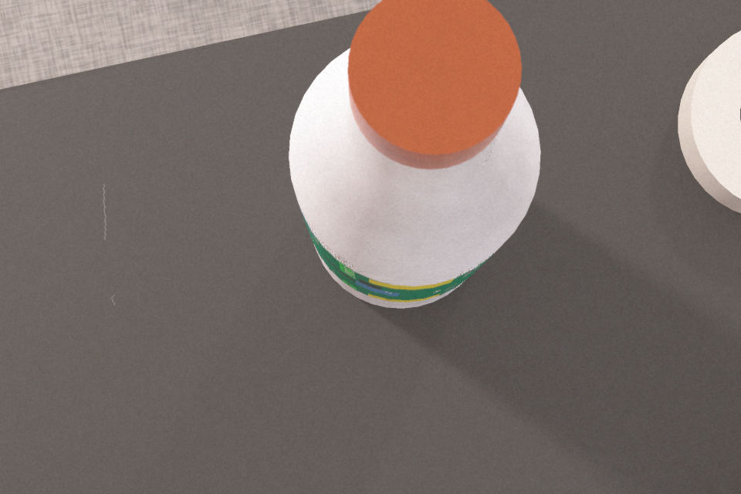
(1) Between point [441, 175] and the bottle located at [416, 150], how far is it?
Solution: Around 29mm
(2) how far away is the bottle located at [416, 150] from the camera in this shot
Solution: Around 239mm
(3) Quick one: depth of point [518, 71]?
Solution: Around 240mm
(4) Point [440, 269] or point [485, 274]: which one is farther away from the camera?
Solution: Point [485, 274]
